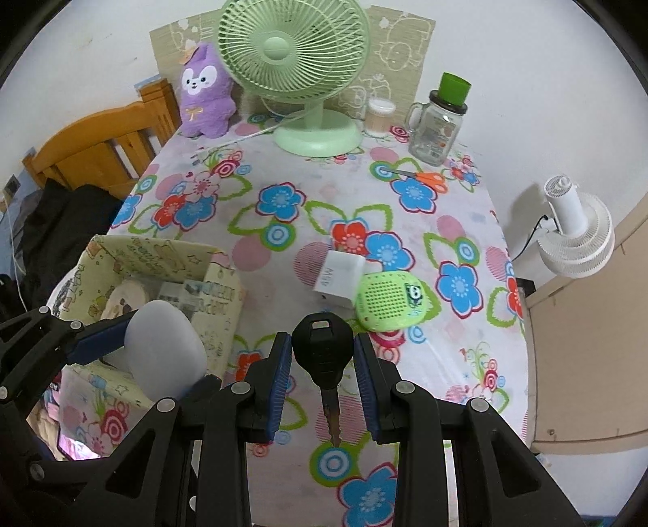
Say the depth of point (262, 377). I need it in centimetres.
about 8.5 centimetres
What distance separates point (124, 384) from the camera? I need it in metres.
about 0.158 metres
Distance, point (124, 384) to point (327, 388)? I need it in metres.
about 0.190 metres
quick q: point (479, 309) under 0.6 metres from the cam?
yes
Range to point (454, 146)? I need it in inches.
about 18.4 inches
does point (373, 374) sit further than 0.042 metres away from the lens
yes
